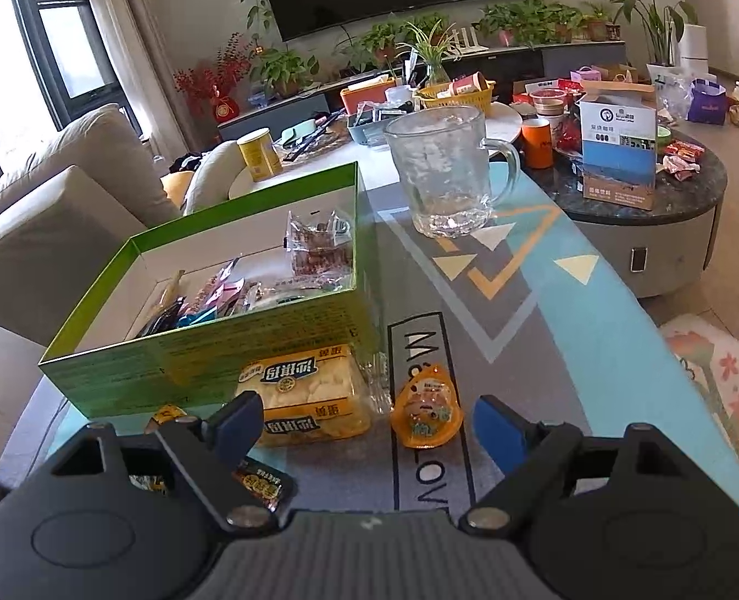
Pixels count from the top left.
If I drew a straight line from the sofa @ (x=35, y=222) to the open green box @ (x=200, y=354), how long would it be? Around 50.8 cm.
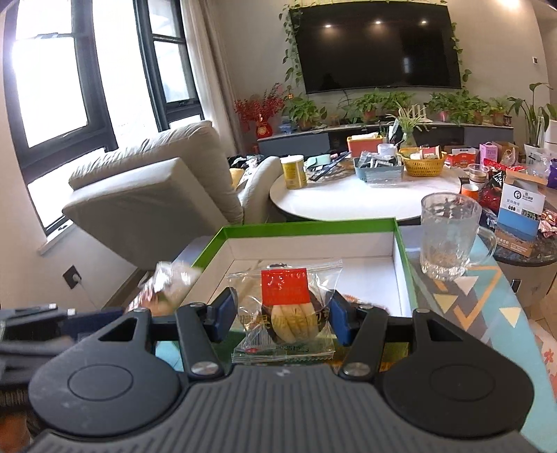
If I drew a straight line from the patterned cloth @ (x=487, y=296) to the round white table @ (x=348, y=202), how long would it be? Around 56.0 cm.
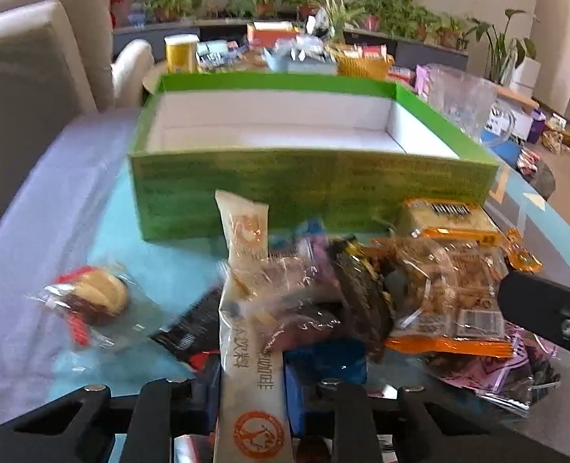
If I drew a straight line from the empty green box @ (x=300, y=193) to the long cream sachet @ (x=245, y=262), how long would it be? Around 9.3 cm.
